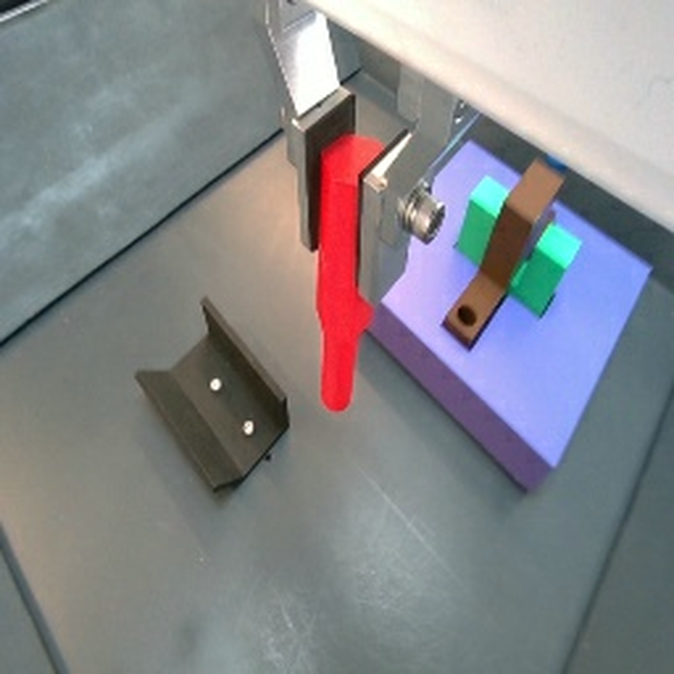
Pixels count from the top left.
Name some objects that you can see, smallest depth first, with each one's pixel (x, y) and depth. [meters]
- brown bracket: [525, 214], 0.349 m
- purple block: [527, 385], 0.370 m
- green block: [535, 283], 0.388 m
- green block: [485, 201], 0.392 m
- black angled bracket: [219, 404], 0.407 m

